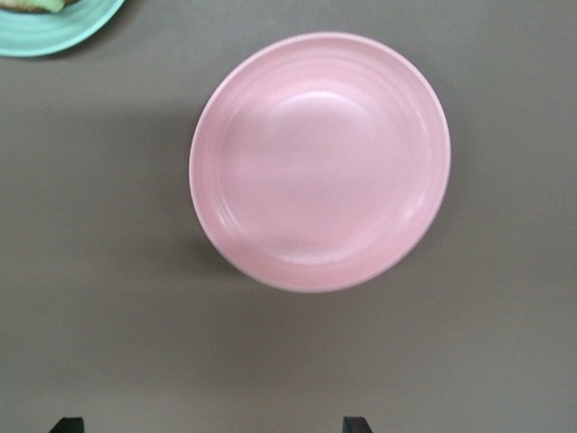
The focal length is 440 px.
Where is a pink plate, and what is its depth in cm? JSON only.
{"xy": [320, 162], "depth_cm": 34.9}
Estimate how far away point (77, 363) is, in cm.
43.9
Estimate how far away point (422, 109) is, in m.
0.318
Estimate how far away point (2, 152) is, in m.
0.349
